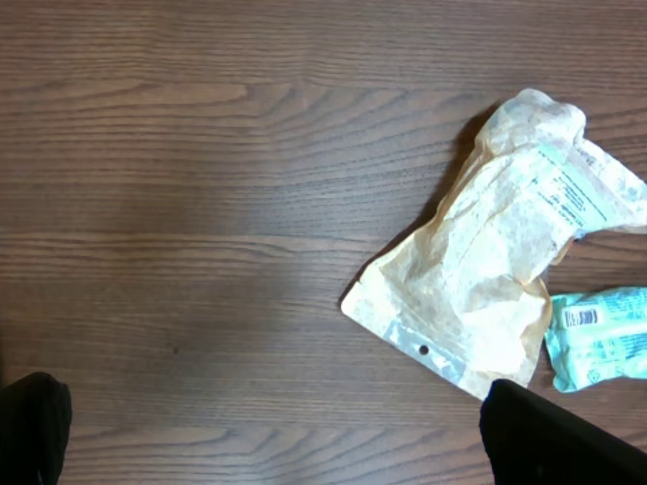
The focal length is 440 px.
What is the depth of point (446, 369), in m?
0.349
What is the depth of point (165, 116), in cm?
35.8
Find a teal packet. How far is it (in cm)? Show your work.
Position in the image: (603, 349)
Edge pixels: (618, 289), (628, 376)
Size in pixels = sqrt((628 - 618)^2 + (376 - 289)^2) = 88 px
Real size: about 6.9 cm
Distance = focal length * real size / size in pixels = 440 * 6.9 / 88 = 34.5 cm
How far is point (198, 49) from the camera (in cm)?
35.7
